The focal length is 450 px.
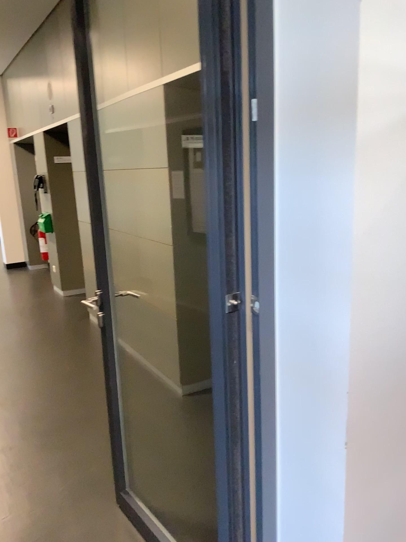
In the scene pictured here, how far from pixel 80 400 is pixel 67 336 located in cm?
130

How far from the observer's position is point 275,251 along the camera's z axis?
45.3 inches

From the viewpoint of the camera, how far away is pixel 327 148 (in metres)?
0.98

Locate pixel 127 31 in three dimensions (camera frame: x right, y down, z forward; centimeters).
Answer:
(-48, -149, 287)

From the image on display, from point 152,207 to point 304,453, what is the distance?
2314 mm

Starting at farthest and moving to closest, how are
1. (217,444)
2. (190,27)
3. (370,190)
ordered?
1. (190,27)
2. (217,444)
3. (370,190)

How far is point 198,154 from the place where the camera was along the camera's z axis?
2777mm

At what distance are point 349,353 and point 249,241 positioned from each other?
14.6 inches

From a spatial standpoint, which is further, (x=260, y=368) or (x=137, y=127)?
(x=137, y=127)

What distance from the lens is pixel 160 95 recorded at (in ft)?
9.64

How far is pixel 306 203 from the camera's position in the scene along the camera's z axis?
1.04 metres

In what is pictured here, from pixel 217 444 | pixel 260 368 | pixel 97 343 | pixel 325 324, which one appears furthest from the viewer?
pixel 97 343

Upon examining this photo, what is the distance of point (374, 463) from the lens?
1.15 metres

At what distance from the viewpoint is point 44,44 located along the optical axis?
14.7ft

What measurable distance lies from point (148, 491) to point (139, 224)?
1860 mm

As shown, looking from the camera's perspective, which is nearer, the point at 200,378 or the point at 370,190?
the point at 370,190

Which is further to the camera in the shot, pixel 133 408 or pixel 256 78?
pixel 133 408

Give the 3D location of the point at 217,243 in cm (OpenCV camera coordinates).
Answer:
(4, -6, 124)

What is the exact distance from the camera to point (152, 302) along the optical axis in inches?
139

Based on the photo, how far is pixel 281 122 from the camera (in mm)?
1084

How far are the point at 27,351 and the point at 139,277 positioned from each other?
1361 mm

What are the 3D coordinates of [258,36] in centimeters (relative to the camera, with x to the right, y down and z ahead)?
(13, -54, 107)

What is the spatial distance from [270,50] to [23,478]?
239 centimetres
